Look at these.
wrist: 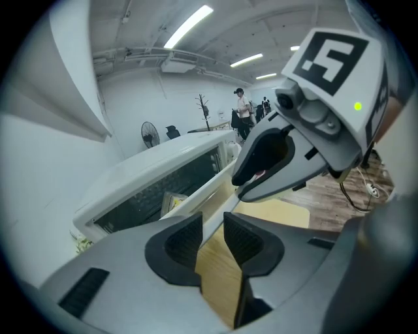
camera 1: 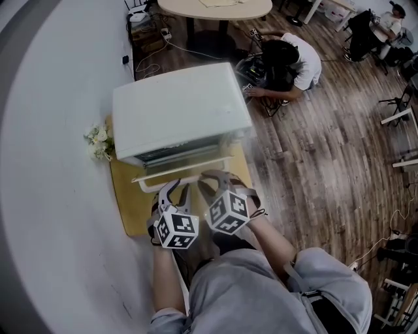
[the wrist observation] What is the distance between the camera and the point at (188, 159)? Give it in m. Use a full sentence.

Seen from the camera, the point at (188, 159) lies at a depth of 0.192 m.

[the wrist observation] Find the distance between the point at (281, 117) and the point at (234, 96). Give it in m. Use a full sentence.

The distance of the point at (281, 117) from the point at (234, 96) is about 5.895 m.

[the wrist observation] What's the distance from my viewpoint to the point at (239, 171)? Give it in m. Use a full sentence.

The point at (239, 171) lies at roughly 0.127 m from the camera.

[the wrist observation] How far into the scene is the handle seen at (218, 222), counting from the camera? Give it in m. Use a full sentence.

The estimated depth of the handle seen at (218, 222) from the camera is 0.109 m.

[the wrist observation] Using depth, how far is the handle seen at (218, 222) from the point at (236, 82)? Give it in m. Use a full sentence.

The point at (236, 82) lies at a distance from the handle seen at (218, 222) of about 6.543 m.

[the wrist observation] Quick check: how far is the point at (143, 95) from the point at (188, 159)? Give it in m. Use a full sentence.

The distance of the point at (143, 95) from the point at (188, 159) is about 3.160 m.

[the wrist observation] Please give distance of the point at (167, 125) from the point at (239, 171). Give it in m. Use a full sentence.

Measured point to point, the point at (167, 125) and the point at (239, 171) are 3.068 m apart.

